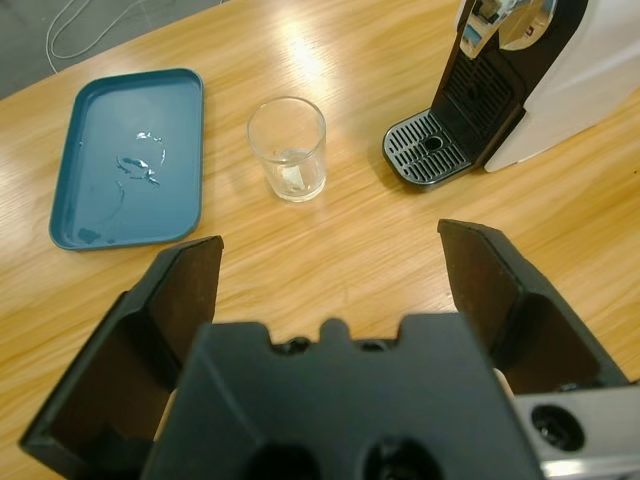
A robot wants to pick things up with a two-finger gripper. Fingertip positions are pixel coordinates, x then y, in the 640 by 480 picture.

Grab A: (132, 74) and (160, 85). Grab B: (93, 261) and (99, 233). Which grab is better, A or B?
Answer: B

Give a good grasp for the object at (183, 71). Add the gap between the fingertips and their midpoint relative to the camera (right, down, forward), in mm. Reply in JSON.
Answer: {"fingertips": [[189, 149], [212, 147]], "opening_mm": 29, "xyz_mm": [-152, -134, 359]}

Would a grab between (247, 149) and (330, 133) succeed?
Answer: Yes

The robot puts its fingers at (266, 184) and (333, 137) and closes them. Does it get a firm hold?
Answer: Yes

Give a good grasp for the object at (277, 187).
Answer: [[244, 149], [333, 131]]

